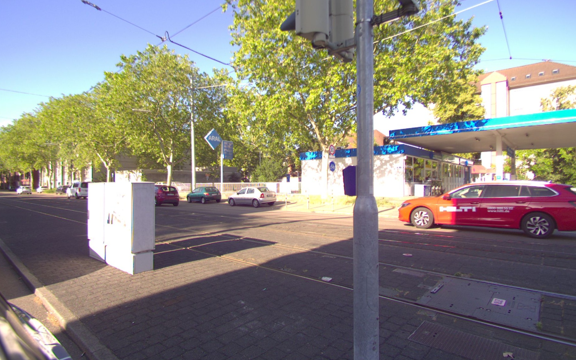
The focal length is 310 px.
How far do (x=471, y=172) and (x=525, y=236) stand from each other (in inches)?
1524

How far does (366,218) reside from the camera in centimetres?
1452

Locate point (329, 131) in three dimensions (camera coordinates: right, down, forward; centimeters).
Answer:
(273, -313, 2031)

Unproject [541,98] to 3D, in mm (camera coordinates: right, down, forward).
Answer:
(36814, -11600, 45203)

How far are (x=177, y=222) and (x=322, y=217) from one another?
20.9 ft

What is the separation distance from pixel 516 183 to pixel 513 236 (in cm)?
140

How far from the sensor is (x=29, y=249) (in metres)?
6.66

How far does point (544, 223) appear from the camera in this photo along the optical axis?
7758 millimetres

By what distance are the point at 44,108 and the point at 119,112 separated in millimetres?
28590

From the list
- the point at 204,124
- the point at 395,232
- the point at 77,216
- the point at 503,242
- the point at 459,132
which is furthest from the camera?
the point at 204,124

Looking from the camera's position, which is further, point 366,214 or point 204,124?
point 204,124

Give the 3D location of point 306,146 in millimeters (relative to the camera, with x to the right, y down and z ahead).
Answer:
(3624, -6395, 60666)

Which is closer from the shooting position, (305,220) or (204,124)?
(305,220)

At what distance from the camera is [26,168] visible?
246 ft

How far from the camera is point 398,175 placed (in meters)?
23.1

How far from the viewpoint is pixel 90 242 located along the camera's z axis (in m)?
7.38

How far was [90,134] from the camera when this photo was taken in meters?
36.5

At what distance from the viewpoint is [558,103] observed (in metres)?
44.3

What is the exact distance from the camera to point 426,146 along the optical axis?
92.9 ft

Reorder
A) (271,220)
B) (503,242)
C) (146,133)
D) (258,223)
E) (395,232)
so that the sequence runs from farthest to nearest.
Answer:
(146,133) → (271,220) → (258,223) → (395,232) → (503,242)

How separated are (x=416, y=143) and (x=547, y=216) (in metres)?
19.3

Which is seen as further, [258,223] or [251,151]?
[251,151]

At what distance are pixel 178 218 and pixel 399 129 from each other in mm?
17129
